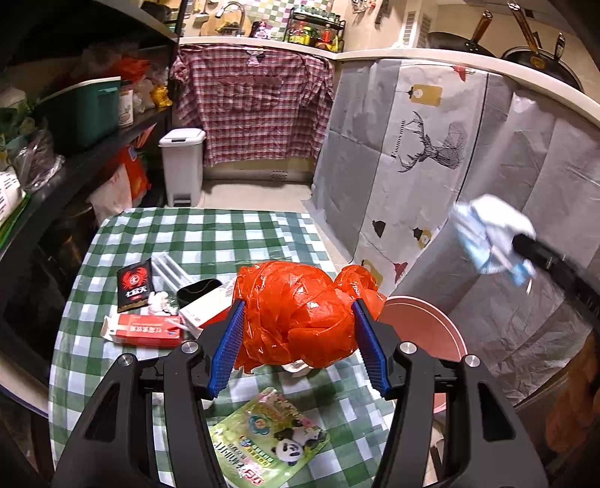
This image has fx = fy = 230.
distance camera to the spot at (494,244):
0.14 m
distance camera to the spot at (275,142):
1.12 m
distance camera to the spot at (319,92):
0.99 m
